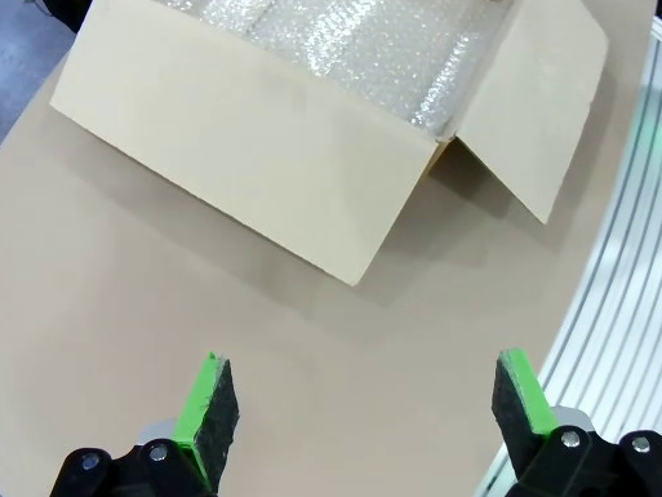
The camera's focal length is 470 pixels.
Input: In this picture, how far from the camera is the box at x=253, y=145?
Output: That's 350mm.
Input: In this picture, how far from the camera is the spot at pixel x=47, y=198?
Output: That's 408mm.
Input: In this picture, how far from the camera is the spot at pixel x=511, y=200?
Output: That's 430mm.
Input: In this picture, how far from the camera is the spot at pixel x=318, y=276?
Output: That's 409mm.
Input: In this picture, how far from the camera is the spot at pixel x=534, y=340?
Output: That's 408mm.
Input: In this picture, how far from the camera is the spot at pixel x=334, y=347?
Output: That's 399mm.
